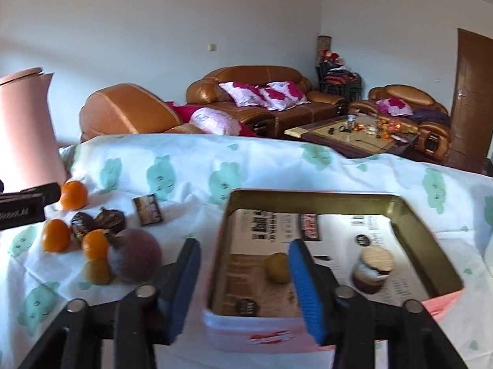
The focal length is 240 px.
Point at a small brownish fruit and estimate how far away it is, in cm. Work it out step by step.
Position in the image: (278, 268)
Endpoints: (274, 253), (278, 284)
Size in the image = √((278 - 274)² + (284 - 253)²) = 31 px
True size ≈ 2.7 cm
Depth = focal length × true size / size in the image = 240 × 2.7 / 31 = 20.9 cm
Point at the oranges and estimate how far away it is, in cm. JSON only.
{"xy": [57, 235], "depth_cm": 20.4}
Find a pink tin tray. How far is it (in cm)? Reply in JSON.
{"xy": [264, 335], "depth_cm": 12.4}
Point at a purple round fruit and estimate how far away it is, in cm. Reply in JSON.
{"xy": [139, 258], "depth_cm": 17.7}
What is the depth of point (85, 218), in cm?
22.1
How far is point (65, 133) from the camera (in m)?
1.792
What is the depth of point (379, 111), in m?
2.917
